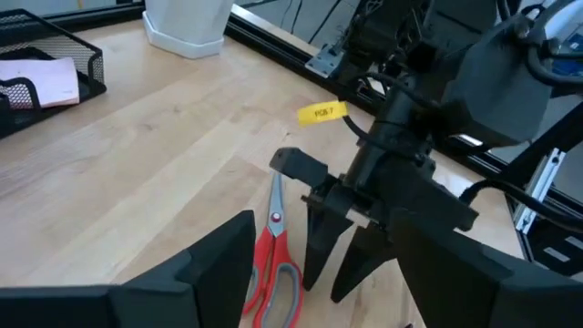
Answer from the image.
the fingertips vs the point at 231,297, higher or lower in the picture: higher
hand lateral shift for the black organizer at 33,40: left 321 millimetres
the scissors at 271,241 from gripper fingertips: 195 millimetres
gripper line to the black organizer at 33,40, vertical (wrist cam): up 78 millimetres
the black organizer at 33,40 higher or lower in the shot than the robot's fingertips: higher
